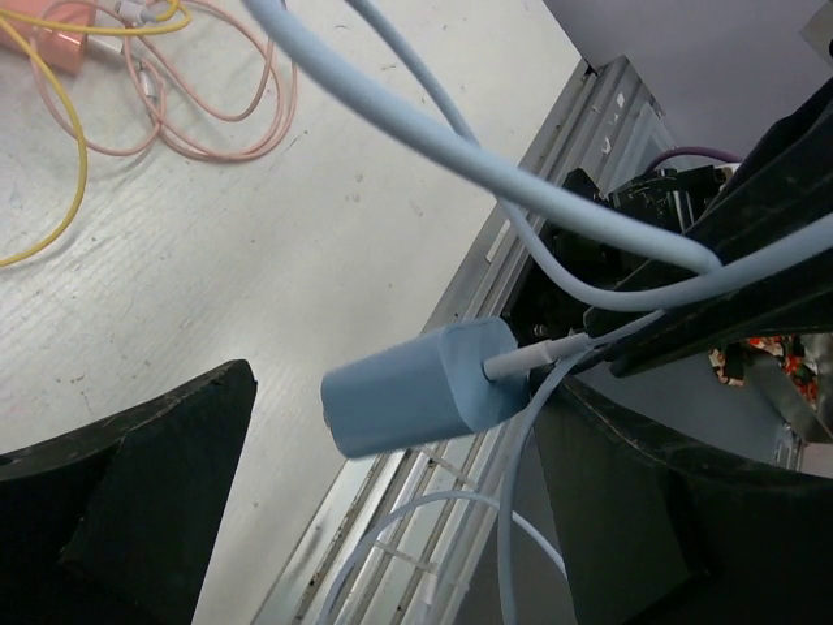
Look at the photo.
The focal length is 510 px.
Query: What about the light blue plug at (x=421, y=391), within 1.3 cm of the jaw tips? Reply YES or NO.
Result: NO.
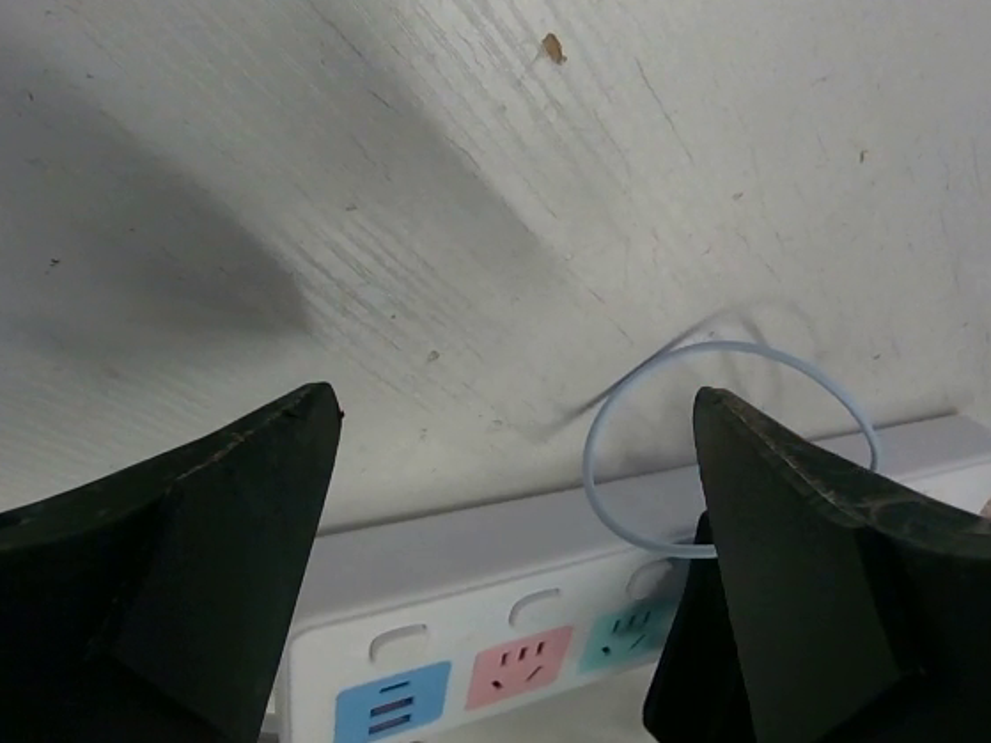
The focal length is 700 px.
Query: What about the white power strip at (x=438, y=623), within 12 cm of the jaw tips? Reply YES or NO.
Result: YES.
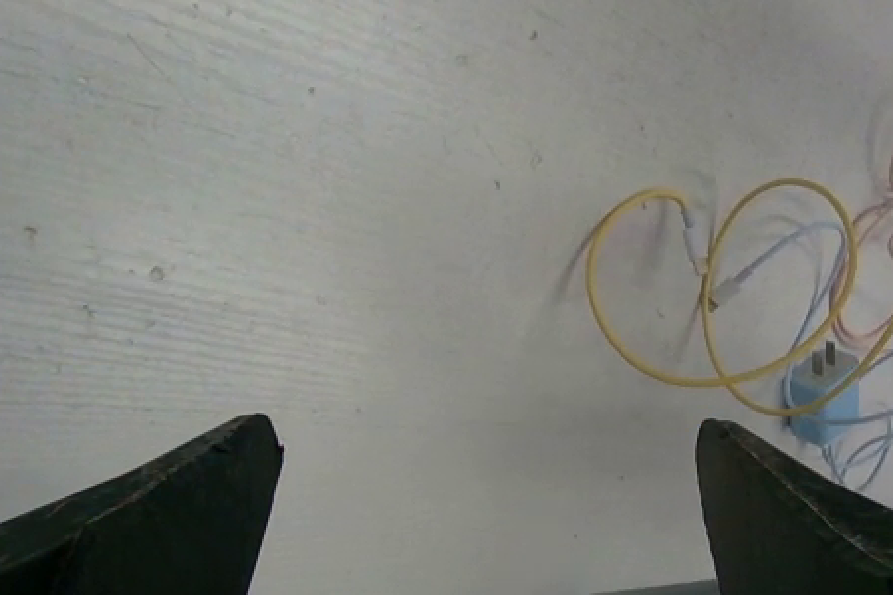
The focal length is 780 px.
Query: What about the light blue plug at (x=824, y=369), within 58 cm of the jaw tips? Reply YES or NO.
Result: YES.
